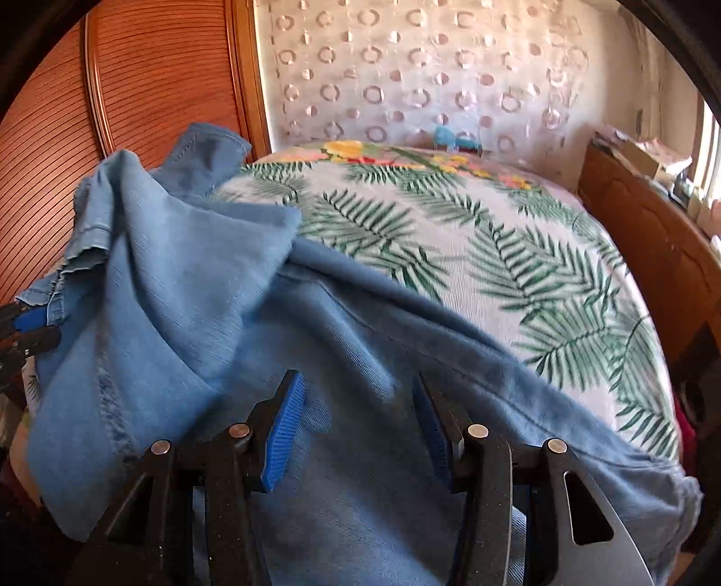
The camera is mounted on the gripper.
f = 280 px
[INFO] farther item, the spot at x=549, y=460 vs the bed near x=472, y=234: The bed near x=472, y=234
